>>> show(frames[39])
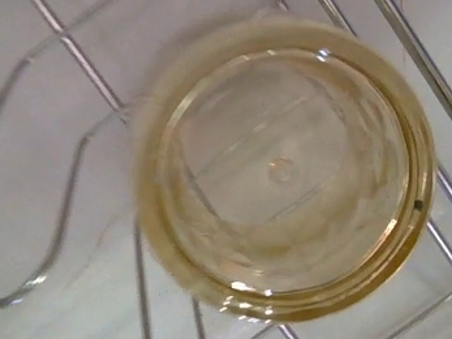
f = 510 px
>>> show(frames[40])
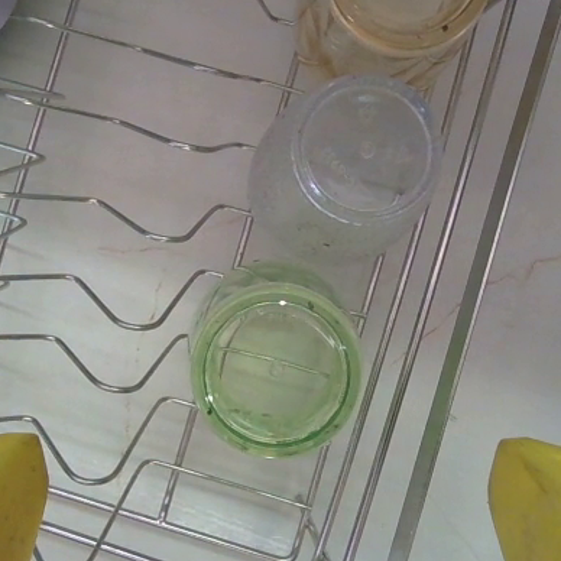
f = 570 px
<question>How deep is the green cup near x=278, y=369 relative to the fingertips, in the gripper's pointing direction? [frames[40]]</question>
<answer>0.077 m</answer>
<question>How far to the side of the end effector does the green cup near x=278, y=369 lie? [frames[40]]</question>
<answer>0.004 m right</answer>
